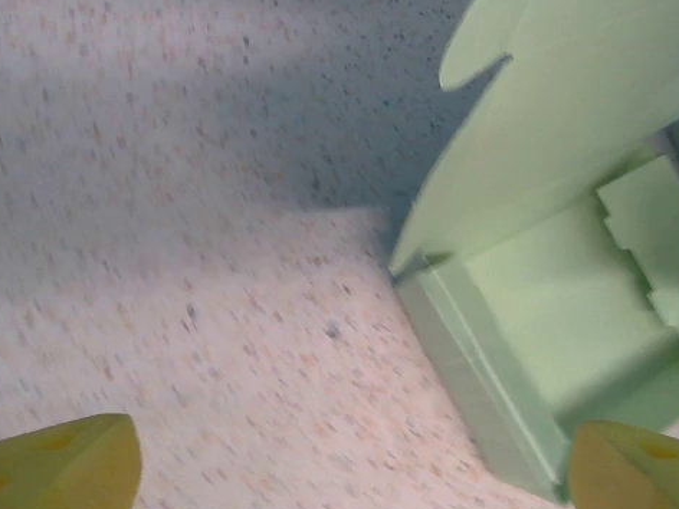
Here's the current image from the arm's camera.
**Question:** The lid @ (639, 3) is the goal; which way does the paper box @ (558, 262) move relative to the camera: farther or closer? Answer in JSON.
**Answer:** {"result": "closer"}

**Question:** Image-space vertical direction of the paper box @ (558, 262) relative to the lid @ (639, 3): up or down? Answer in JSON.
**Answer:** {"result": "down"}

**Question:** Which direction, right or left, takes the gripper farther from the paper box @ (558, 262)? Answer in JSON.
**Answer:** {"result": "left"}

**Question:** Horizontally speaking, would a leftward step take the gripper away from the lid @ (639, 3)? Answer in JSON.
**Answer:** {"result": true}

